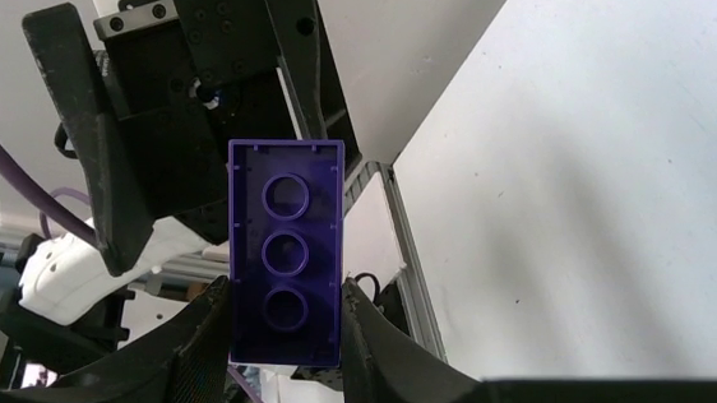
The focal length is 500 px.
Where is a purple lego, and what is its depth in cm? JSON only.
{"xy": [285, 181], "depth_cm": 14.0}
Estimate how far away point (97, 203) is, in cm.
17.3
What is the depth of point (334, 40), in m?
0.66
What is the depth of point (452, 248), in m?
0.59
